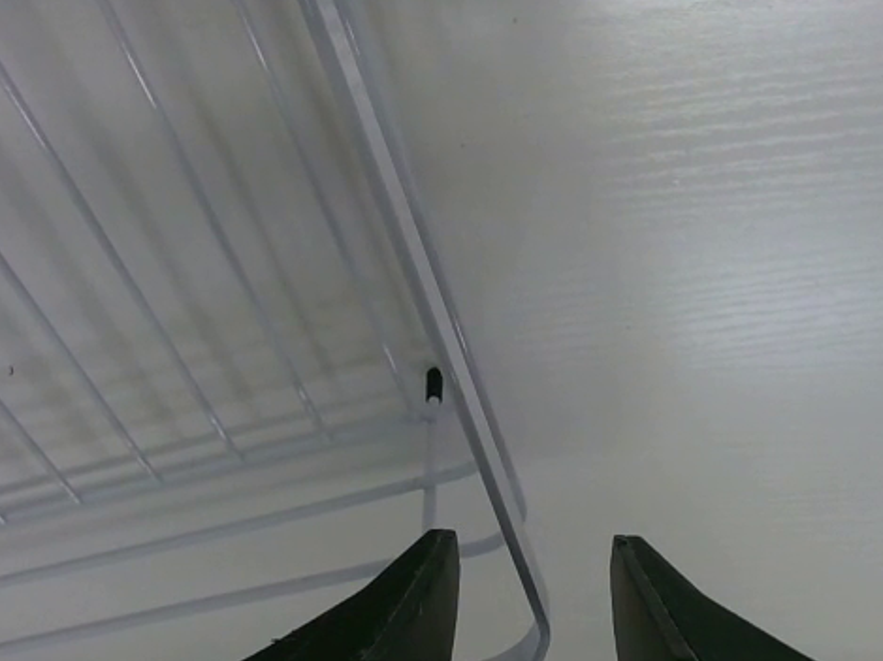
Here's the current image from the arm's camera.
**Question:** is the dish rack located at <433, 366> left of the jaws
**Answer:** yes

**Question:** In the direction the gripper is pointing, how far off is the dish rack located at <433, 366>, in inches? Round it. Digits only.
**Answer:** 4

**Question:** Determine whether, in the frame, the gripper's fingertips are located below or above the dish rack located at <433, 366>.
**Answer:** below

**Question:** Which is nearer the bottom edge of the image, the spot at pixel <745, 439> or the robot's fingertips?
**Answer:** the robot's fingertips

